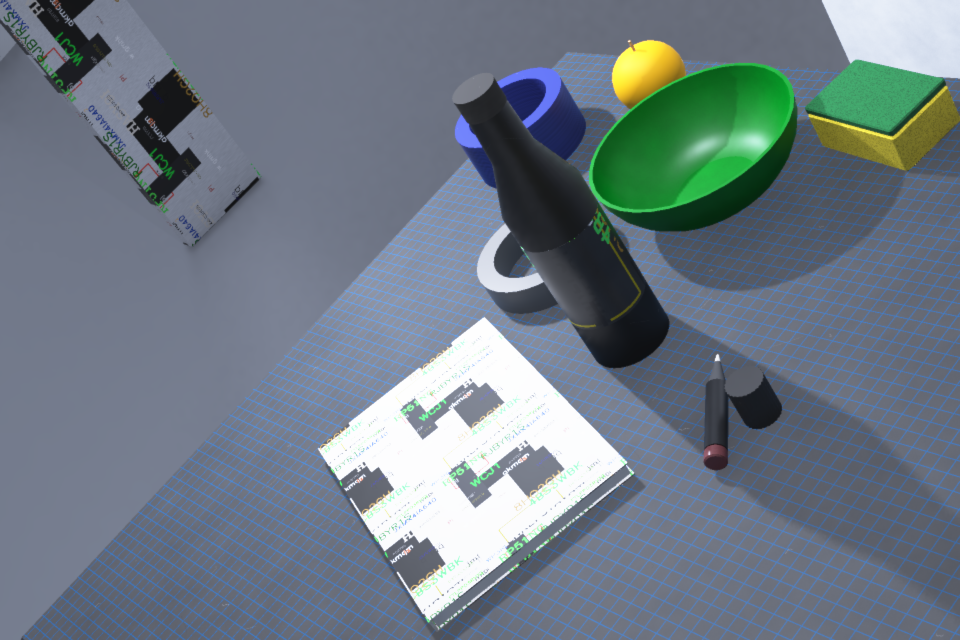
Question: what is distance of the cap at (753, 397) to the camera
[cm]
Answer: 93.3

Question: what is distance of the spot at (381, 406) to the camera
[cm]
Answer: 115.4

Question: what is distance of the marker at (716, 419) to the camera
[cm]
Answer: 95.4

Question: what is distance of the spot at (522, 273) to the camera
[cm]
Answer: 120.7

Question: what is distance of the book at (470, 470) to the camera
[cm]
Answer: 104.6

Question: what is distance of the sponge at (883, 113) to the camera
[cm]
Answer: 105.1

Question: Is the spot at (236, 186) less than 230 cm out from the lens?
Answer: No.

Question: i need the depth for the spot at (454, 391)
[cm]
Answer: 112.0

